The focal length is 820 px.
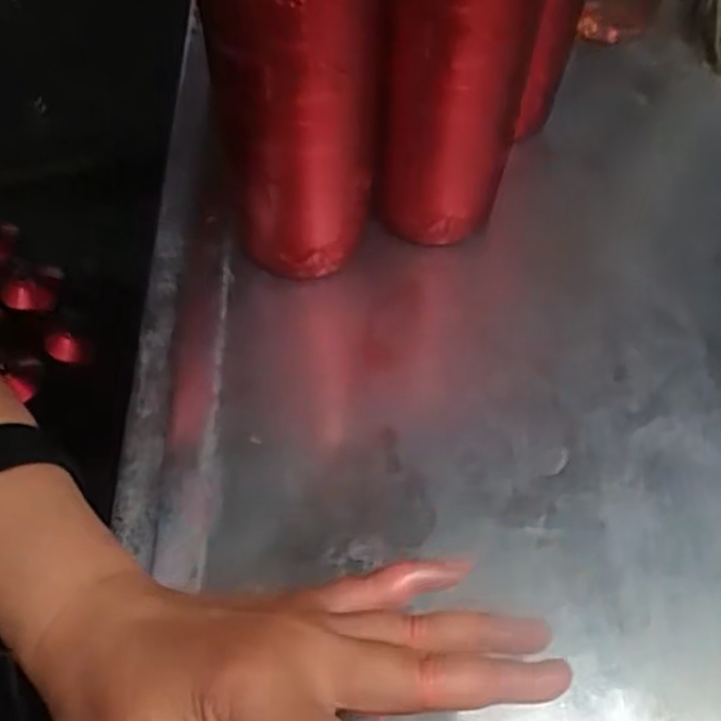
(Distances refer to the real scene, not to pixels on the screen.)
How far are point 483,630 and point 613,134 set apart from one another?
1.393ft

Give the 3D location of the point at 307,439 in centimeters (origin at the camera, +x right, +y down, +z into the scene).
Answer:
(-2.8, 4.3, 42.9)

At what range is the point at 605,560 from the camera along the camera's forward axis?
0.389 metres

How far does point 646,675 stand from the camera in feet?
1.168

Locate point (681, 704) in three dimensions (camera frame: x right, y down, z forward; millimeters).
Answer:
(144, 155, 349)

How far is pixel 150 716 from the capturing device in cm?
23.5

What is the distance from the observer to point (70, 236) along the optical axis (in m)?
1.702

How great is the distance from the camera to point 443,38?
393mm

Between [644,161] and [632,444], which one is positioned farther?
[644,161]

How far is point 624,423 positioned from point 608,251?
127 mm

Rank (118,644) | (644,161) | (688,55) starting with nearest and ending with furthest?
1. (118,644)
2. (644,161)
3. (688,55)

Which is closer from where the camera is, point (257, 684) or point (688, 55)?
point (257, 684)

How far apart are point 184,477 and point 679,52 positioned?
0.514 m

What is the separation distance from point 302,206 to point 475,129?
10.1cm

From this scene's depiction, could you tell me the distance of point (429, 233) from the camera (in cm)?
50.4

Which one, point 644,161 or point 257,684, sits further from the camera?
point 644,161

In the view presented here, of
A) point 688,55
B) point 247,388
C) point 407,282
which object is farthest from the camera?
point 688,55

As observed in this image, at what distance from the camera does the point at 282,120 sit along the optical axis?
1.295 feet

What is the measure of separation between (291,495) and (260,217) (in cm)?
15.6

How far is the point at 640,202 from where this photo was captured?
544 millimetres

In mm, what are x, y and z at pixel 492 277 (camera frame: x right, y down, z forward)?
(80, -48, 498)

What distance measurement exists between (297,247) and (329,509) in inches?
6.01

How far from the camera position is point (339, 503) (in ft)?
1.331
